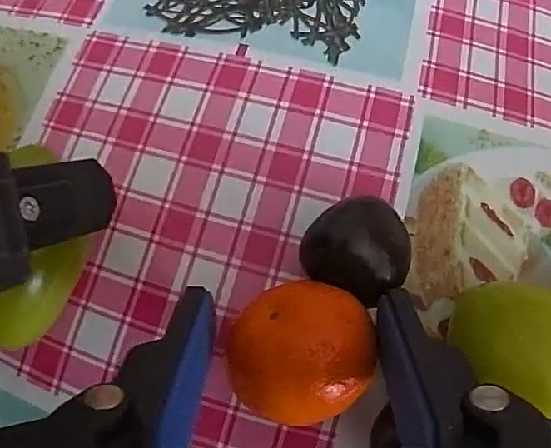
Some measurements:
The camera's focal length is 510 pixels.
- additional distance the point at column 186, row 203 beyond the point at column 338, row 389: 1.7 inches
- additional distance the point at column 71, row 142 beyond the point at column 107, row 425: 3.5 inches
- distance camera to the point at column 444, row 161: 6.2 inches
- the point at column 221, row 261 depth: 6.0 inches
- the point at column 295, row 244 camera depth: 6.0 inches
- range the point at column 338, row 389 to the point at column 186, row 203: 3.0 inches
